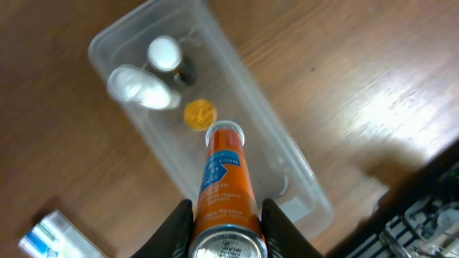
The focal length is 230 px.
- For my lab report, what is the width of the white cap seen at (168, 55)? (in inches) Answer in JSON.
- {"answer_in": 1.3}
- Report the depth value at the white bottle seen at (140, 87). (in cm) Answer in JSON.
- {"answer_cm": 22.5}
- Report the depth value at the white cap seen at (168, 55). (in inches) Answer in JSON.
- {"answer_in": 9.1}
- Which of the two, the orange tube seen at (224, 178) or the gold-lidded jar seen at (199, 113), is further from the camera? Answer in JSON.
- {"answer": "gold-lidded jar"}
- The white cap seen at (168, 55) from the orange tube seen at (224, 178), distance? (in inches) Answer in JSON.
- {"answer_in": 6.6}
